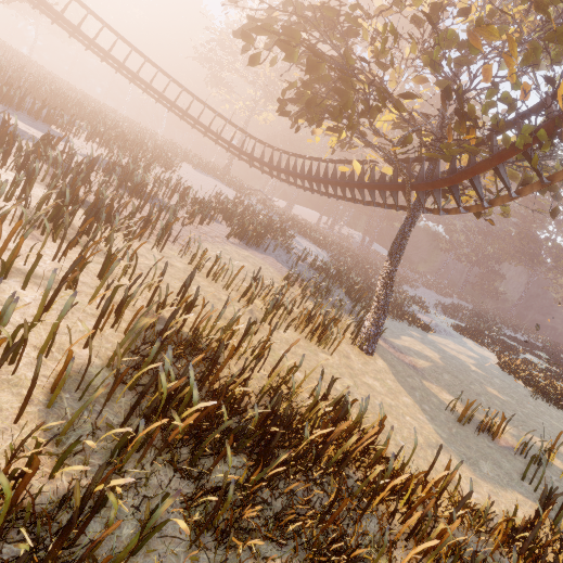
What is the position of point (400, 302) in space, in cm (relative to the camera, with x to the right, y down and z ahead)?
(1043, 171, 2951)

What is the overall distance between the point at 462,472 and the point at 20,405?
33.2ft

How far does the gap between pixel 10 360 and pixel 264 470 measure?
389 centimetres

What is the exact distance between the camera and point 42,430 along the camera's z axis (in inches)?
178

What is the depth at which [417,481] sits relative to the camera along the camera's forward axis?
7.61 metres

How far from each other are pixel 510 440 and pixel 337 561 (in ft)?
36.3

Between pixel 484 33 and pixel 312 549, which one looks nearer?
pixel 312 549

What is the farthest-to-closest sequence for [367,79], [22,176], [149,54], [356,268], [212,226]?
[149,54]
[356,268]
[212,226]
[367,79]
[22,176]

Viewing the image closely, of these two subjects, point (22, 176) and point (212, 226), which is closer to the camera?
point (22, 176)

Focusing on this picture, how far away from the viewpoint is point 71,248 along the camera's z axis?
28.5 feet

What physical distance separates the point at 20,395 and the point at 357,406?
25.2 ft

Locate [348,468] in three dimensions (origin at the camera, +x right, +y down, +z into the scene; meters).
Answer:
(1.36, 3.65, 7.02)

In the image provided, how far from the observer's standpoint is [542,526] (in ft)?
28.1

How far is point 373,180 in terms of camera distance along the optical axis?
16.4 meters

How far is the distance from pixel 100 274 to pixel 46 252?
1.21 metres

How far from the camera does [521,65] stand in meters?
7.55

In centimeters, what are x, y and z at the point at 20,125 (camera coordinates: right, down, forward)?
(-1094, -664, 1510)

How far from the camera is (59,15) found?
19557 mm

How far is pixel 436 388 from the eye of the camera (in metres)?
14.9

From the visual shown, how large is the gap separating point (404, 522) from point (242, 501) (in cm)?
341

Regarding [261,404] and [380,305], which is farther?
[380,305]

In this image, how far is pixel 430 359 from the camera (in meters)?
18.6

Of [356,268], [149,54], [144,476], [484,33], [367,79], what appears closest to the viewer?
[144,476]
